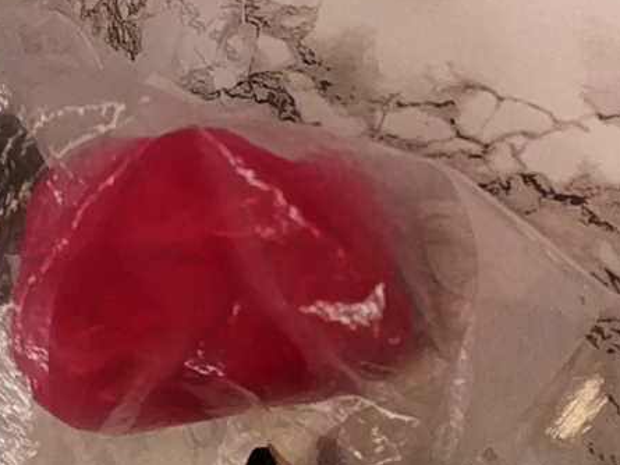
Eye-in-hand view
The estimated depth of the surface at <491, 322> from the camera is 0.10 meters.
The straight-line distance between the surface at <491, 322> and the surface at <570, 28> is 0.07 meters.
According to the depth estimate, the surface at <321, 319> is 0.09 meters from the camera.
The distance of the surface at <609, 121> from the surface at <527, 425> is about 0.07 meters.
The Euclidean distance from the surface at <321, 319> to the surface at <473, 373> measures 0.04 meters.
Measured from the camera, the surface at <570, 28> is 0.09 meters away.
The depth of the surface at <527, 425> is 0.09 meters.
